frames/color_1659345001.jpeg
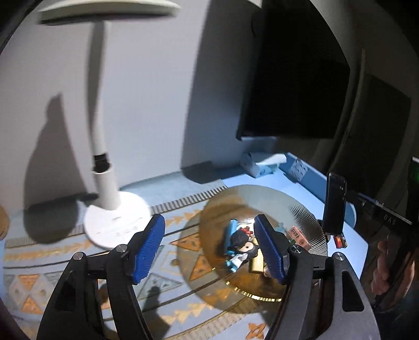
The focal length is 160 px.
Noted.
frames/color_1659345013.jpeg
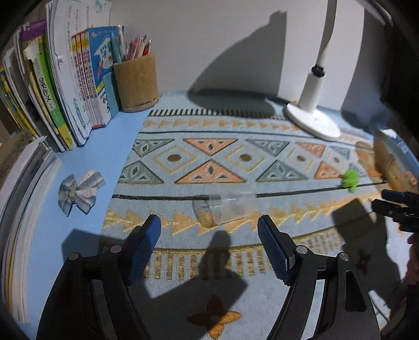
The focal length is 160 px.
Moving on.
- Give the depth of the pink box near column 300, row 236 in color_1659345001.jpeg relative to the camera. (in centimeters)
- About 27.0 centimetres
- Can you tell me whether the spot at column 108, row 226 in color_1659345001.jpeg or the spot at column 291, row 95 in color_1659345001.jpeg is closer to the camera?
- The spot at column 108, row 226 in color_1659345001.jpeg
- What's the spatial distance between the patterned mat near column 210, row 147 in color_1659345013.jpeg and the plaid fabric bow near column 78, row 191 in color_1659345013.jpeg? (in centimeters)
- About 19.3 centimetres
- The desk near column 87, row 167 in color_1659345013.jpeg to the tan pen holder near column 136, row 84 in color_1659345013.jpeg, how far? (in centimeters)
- About 19.3 centimetres
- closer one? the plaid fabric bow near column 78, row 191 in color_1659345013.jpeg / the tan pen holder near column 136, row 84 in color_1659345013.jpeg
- The plaid fabric bow
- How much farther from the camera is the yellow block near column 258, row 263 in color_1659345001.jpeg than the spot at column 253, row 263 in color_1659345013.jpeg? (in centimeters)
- 13.5 centimetres
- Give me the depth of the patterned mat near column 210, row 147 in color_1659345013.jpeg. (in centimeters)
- About 23.4 centimetres
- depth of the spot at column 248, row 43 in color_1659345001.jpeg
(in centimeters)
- About 32.4 centimetres
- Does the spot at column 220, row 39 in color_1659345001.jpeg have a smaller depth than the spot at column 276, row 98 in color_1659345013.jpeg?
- Yes
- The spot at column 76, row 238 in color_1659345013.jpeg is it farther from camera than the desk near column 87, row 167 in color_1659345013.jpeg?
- No
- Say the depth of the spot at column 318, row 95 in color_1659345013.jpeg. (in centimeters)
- About 29.0 centimetres
